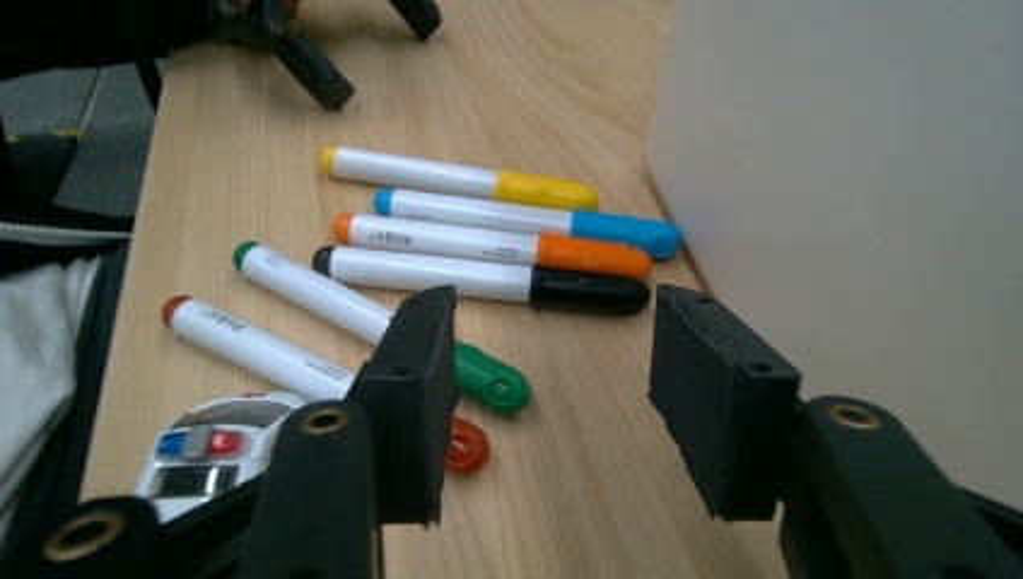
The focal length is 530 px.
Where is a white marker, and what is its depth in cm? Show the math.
Position in the image: (351, 162)
Opposite edges: (321, 160), (598, 199)
Apparent span = √((598 - 321)² + (199 - 160)²) = 280 px
Real span ≈ 13.3 cm
Depth = focal length × real span / apparent span = 530 × 13.3 / 280 = 25.2 cm
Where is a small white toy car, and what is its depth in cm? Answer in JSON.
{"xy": [211, 452], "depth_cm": 13.1}
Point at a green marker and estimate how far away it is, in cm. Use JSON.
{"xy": [490, 382], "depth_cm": 17.5}
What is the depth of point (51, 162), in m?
1.18
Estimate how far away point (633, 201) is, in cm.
25.6
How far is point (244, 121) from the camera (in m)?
0.29
